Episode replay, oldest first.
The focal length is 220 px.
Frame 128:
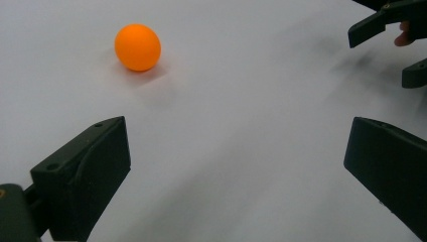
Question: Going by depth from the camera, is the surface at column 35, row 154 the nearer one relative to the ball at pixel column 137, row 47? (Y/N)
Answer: Y

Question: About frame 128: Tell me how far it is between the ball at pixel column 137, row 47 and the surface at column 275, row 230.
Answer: approx. 17.5 cm

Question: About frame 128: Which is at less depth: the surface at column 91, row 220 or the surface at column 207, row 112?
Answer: the surface at column 91, row 220

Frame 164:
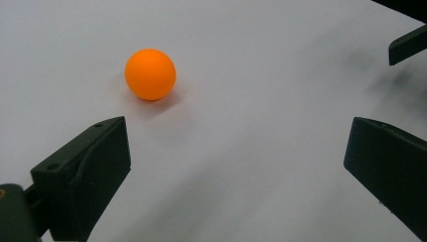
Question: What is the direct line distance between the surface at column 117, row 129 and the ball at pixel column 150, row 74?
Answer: approx. 9.1 cm

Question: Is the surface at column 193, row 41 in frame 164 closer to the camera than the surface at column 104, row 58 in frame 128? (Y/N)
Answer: N

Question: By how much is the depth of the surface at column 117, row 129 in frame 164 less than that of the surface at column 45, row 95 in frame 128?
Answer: 9.5 cm

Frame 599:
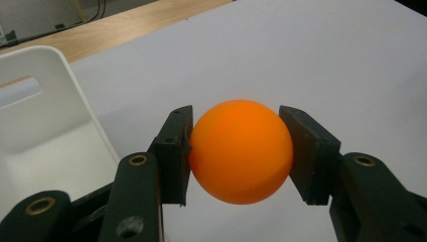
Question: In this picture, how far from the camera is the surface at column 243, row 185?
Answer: approx. 8.1 cm

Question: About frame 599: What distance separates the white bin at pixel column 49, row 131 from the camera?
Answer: approx. 22.9 cm

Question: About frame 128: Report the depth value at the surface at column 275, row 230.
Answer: approx. 14.4 cm

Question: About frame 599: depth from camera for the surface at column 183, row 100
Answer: approx. 28.0 cm

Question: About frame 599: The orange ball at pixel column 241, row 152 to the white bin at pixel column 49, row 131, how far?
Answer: approx. 23.6 cm

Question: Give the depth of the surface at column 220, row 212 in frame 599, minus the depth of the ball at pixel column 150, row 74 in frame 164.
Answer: 4.9 cm

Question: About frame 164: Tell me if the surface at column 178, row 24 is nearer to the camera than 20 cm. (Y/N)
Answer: N

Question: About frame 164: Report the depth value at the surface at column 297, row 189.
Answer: approx. 15.8 cm

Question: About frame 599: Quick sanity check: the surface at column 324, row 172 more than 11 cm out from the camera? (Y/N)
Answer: N

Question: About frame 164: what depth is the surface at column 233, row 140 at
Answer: approx. 17.5 cm

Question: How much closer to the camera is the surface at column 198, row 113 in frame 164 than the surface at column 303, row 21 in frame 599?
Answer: 19.8 cm

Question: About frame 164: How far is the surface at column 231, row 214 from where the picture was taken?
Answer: approx. 14.2 cm

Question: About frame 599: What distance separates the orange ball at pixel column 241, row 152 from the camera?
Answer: approx. 7.9 cm

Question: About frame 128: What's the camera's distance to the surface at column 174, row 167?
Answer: approx. 15.9 cm

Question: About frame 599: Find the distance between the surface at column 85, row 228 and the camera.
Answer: approx. 6.1 cm

